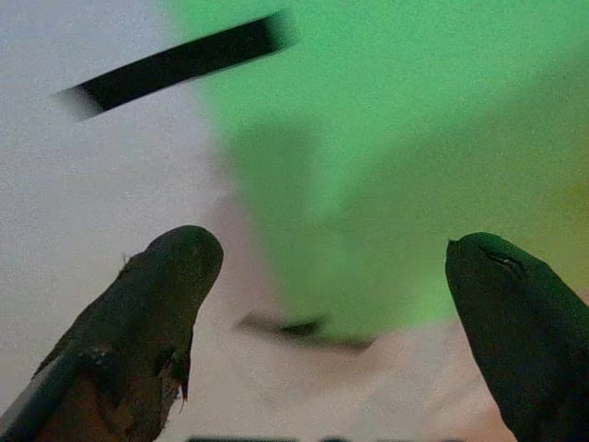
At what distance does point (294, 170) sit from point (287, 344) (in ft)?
0.55

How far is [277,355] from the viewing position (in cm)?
33.7

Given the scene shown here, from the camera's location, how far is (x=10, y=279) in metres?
0.27

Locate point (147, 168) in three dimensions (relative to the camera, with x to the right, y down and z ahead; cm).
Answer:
(-9.2, -3.2, 22.8)

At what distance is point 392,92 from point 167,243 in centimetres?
17.2

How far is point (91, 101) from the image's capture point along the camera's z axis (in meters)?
0.20

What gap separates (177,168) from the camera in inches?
9.06

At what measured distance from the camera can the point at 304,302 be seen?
30.1 centimetres

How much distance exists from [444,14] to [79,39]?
0.611ft

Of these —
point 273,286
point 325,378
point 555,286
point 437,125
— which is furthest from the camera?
point 325,378

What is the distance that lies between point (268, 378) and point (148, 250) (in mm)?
308

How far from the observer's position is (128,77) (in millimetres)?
198

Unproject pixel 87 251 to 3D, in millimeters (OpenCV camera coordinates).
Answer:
(-145, 22, 258)

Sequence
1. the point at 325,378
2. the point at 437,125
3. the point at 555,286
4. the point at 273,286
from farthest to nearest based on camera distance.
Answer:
the point at 325,378 > the point at 273,286 > the point at 437,125 > the point at 555,286

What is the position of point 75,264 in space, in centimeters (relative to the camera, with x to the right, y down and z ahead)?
(-15.7, 3.2, 26.4)

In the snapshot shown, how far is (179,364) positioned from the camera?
78 millimetres

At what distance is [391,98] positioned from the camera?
215mm

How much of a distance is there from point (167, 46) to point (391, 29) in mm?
116

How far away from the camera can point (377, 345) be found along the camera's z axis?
0.34 metres

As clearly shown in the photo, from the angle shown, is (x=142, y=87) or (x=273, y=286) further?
(x=273, y=286)

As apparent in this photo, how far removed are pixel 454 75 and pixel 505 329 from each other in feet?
0.59

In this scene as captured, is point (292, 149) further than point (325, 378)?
No

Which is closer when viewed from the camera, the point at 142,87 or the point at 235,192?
the point at 142,87
